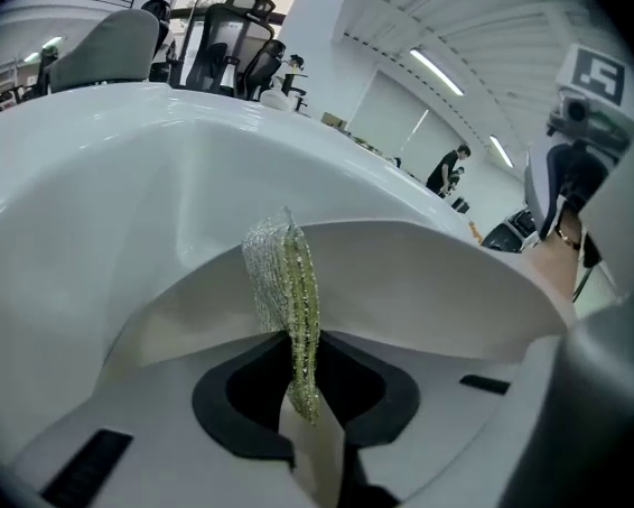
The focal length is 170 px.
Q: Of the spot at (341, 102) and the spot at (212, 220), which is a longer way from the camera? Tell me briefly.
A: I think the spot at (341, 102).
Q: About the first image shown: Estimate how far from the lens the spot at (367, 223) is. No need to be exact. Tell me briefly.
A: It's roughly 13 cm from the lens.
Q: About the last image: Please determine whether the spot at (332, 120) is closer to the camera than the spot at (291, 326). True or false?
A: False.
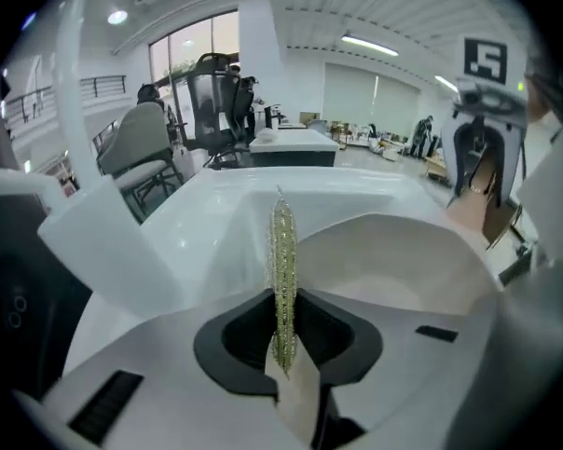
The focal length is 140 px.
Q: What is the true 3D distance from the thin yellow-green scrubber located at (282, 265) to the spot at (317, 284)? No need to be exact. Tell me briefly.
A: Around 17 cm.
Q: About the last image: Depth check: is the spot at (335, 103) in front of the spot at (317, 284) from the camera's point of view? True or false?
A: False.
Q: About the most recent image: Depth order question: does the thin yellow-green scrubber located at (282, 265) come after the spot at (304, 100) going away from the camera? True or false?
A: False.
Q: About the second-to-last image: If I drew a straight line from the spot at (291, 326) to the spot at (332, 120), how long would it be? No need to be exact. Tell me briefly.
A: Close to 472 cm.
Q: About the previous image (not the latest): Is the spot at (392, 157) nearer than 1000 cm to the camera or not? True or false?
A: True.
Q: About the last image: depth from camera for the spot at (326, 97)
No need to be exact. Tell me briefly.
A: It's 313 cm away.
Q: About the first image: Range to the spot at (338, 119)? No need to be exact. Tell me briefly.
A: That's 345 cm.
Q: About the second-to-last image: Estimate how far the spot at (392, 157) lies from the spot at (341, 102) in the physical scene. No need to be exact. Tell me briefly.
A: approx 200 cm
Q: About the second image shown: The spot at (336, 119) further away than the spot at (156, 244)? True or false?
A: True.
